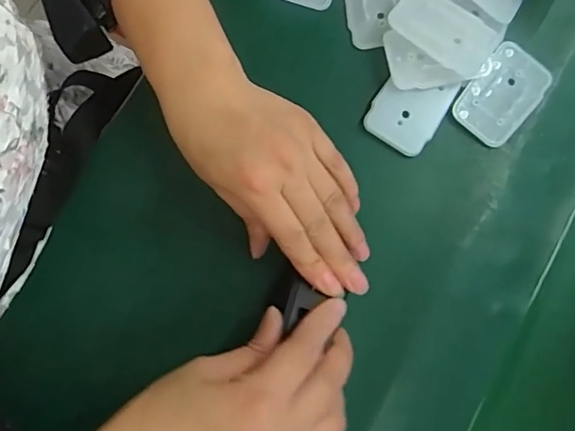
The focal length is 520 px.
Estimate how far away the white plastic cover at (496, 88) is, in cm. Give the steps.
Opposite edges: (533, 57), (471, 133)
Actual span ≈ 6.6 cm
Span in the image = √((533 - 471)² + (133 - 57)²) = 98 px
Distance = focal length · actual span / span in the image = 520 · 6.6 / 98 = 35.0 cm
